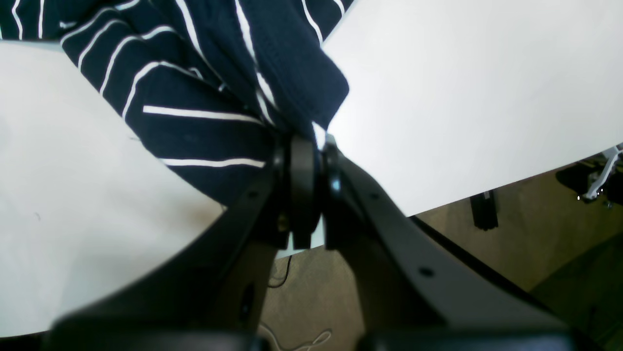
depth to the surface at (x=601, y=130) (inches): 11.1
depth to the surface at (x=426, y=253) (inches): 2.4
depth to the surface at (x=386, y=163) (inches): 9.8
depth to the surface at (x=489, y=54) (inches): 9.7
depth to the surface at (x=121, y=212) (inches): 8.8
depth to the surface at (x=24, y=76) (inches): 7.7
